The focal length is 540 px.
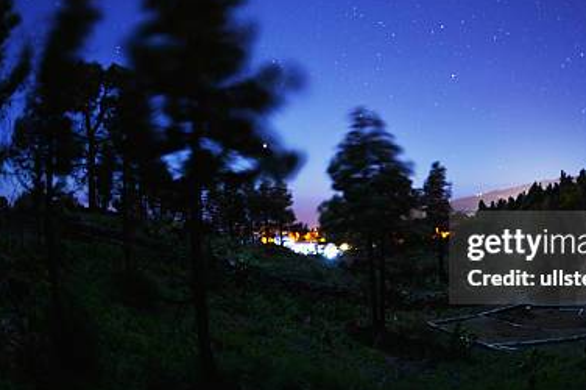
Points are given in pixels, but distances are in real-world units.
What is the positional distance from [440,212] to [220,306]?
3600 centimetres

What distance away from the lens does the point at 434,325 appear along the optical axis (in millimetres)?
32034

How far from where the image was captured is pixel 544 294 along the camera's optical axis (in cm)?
4453

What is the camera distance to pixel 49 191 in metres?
15.6

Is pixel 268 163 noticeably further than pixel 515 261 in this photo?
No

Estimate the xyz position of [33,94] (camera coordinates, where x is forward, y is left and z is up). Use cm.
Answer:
(1518, 679, 270)

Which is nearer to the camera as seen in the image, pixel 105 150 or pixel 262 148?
pixel 262 148

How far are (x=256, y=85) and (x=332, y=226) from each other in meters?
15.8

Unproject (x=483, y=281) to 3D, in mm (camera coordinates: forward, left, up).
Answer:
(53066, -19076, -8660)

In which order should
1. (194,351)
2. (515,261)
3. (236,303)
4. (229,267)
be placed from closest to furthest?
1. (194,351)
2. (236,303)
3. (229,267)
4. (515,261)

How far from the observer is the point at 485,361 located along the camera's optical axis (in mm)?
23177

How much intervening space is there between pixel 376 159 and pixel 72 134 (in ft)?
54.7

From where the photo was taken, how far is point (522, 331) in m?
31.4

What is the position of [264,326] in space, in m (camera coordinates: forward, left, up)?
(24.93, 1.19, -5.78)

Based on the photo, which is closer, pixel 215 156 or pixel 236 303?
pixel 215 156

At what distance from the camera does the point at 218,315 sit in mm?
25002

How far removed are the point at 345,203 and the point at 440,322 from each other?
34.7 ft

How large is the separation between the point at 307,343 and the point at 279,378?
8.05 meters

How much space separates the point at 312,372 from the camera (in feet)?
59.3

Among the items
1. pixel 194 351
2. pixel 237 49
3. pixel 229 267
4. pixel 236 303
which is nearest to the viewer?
pixel 237 49

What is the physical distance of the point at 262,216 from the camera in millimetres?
78881

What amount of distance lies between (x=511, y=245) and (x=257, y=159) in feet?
162

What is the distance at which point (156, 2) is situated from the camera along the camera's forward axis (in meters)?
15.0
